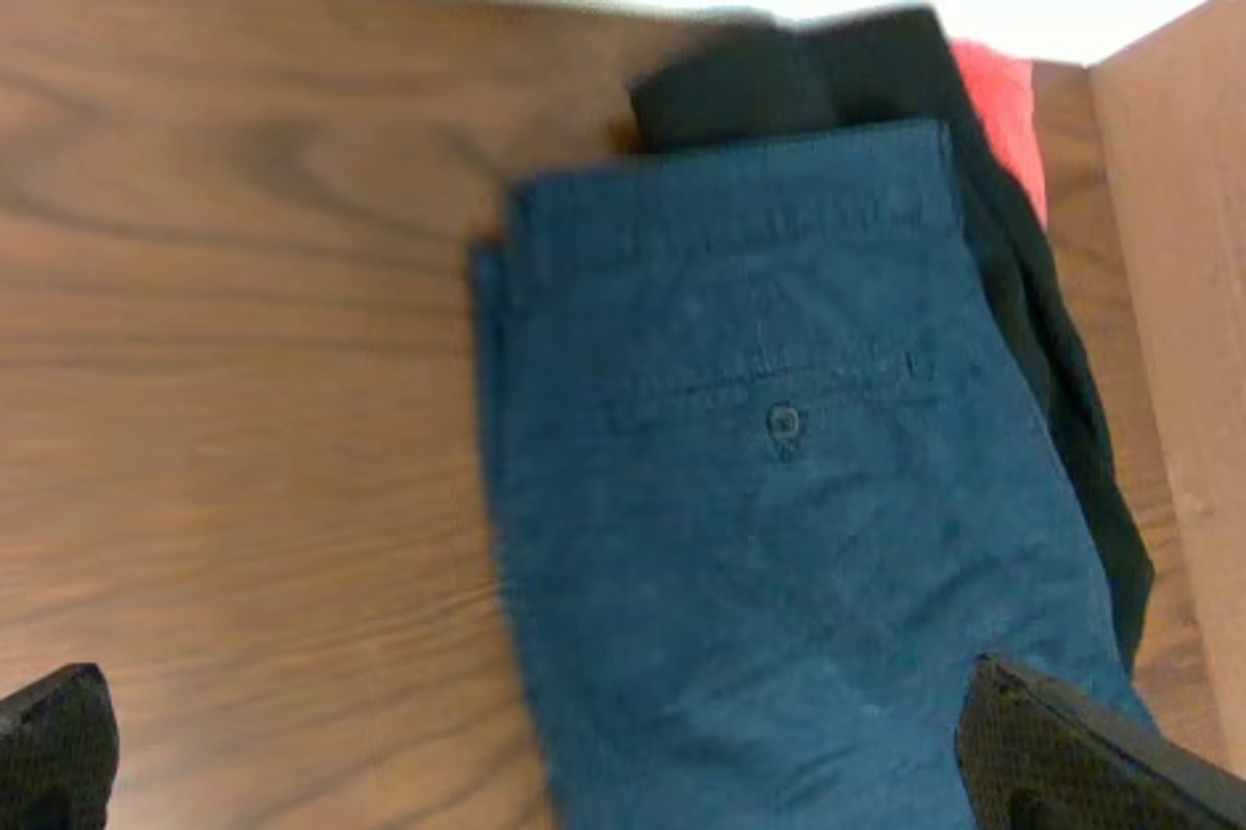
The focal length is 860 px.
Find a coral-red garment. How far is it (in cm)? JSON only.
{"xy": [998, 75], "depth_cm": 41.5}
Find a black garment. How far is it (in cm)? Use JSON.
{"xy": [857, 72], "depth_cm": 37.8}
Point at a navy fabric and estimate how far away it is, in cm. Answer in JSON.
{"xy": [786, 507], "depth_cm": 34.5}
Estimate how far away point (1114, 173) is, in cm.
46.8
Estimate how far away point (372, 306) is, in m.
0.321
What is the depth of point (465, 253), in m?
0.337
